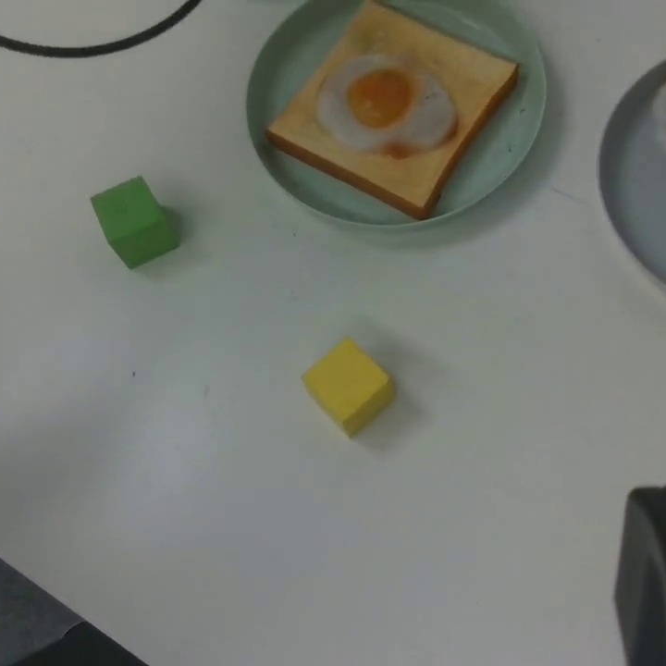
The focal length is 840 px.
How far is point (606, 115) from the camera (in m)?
0.52
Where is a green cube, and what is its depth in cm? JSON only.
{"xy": [137, 229], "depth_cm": 49.5}
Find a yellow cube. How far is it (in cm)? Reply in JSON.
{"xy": [351, 387], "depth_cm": 44.4}
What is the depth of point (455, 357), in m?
0.48
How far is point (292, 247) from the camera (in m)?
0.52
